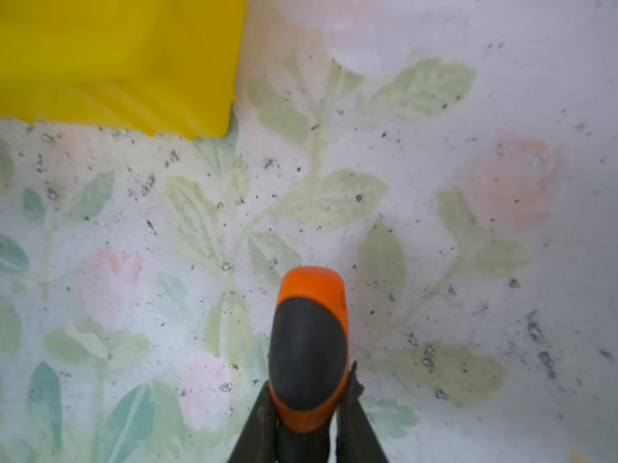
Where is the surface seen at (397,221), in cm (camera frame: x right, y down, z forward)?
(4.6, -0.4, 13.6)

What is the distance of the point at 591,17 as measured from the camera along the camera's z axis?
0.13 meters

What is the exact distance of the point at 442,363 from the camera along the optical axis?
5.12 inches

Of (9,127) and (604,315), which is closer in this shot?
(604,315)

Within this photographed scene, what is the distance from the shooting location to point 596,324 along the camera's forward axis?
0.408 feet

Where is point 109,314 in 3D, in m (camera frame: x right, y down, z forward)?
(-0.116, 0.045, 0.148)

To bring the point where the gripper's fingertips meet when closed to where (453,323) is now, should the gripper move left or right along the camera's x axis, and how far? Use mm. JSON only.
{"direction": "right", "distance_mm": 75}

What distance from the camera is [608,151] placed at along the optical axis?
0.13 metres

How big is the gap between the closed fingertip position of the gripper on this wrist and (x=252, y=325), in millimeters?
56

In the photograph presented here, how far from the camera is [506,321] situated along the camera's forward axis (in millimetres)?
128

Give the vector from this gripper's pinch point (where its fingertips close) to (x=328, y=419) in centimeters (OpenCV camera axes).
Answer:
(0.8, 0.0, -1.4)

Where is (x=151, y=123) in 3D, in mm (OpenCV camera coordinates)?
(-79, -51, 132)

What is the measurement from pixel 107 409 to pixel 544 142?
27.0 cm

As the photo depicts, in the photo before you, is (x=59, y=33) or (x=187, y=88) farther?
(x=187, y=88)

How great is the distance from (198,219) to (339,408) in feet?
0.38

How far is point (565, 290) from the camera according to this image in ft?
0.41

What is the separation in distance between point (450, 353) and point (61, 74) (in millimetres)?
183

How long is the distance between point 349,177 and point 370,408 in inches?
4.47

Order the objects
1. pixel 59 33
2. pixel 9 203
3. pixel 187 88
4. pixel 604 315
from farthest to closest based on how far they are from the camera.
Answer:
pixel 9 203 > pixel 604 315 > pixel 187 88 > pixel 59 33

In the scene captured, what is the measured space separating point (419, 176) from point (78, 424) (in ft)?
0.76

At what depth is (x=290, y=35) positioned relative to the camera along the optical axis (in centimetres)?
14.6

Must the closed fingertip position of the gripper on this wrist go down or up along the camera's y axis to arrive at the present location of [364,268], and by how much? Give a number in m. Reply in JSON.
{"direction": "up", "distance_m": 0.036}

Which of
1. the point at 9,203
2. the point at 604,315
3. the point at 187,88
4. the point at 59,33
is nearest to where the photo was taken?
the point at 59,33

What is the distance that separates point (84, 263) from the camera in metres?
0.15

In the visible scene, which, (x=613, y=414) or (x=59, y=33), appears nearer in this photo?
(x=59, y=33)

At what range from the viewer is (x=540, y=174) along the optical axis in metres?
0.13

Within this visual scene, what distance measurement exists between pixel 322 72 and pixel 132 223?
0.13 m
